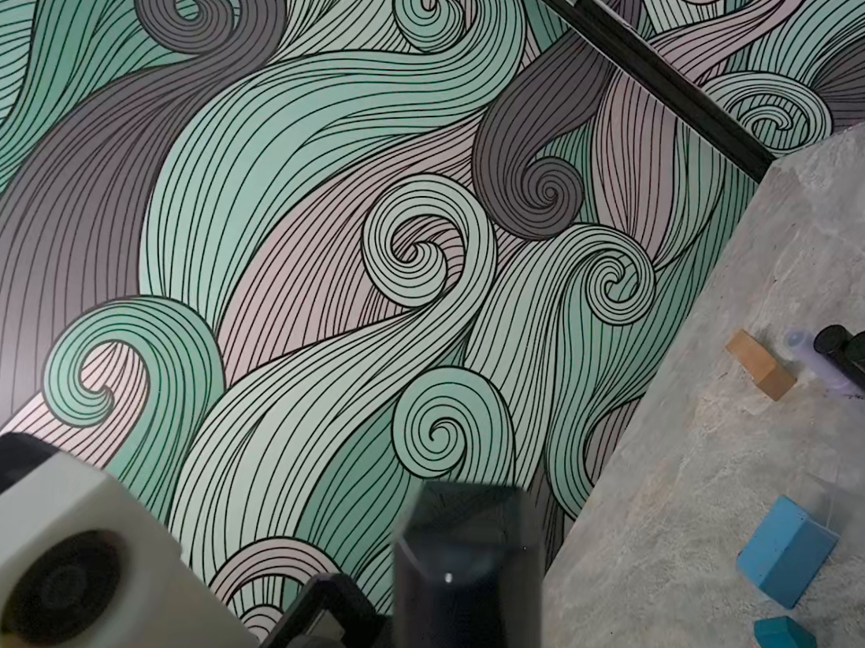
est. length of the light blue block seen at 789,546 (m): 0.052
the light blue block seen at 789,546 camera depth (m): 0.322
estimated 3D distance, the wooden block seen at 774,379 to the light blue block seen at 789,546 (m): 0.151
